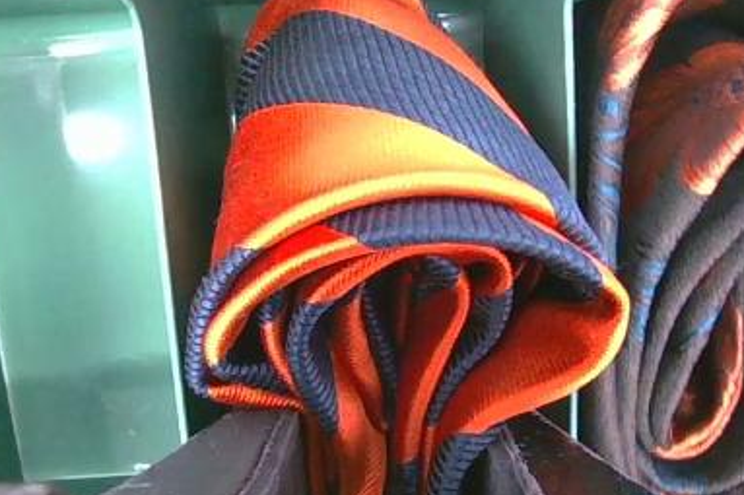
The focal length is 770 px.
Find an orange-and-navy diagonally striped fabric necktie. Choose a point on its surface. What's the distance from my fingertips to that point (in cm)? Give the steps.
Where the fingertips would meet: at (389, 362), depth ≈ 14.9 cm
Orange-and-navy diagonally striped fabric necktie: at (408, 288), depth ≈ 10.9 cm
Forward = object depth - fingertip depth = 10.9 - 14.9 = -4.0 cm
Right of the fingertips ≈ 0.3 cm
Down from the fingertips ≈ -1.5 cm
Straight-line distance = √(forward² + right² + down²) = √((-4.0)² + 0.3² + (-1.5)²) = 4.3 cm
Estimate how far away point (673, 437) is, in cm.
13.8
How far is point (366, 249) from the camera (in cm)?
8.5
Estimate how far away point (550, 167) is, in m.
0.10
